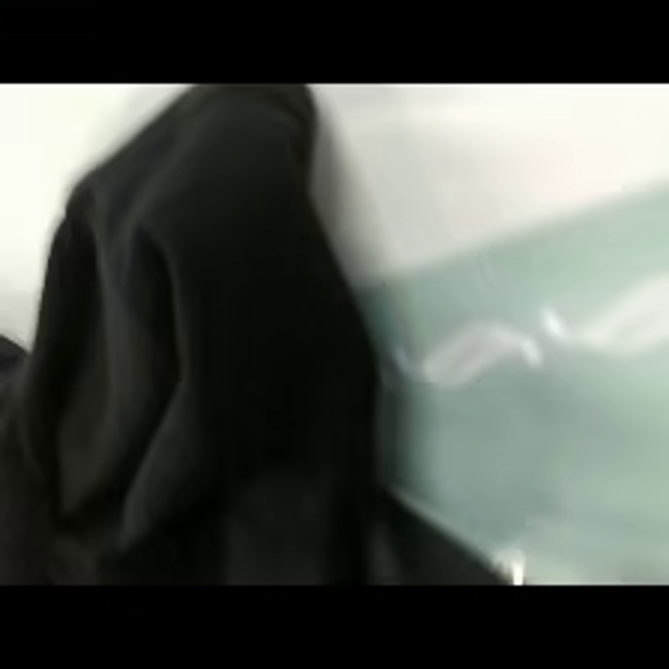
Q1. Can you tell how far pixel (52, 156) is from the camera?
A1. 207mm

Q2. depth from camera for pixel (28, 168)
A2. 216mm

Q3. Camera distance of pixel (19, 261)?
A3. 240mm

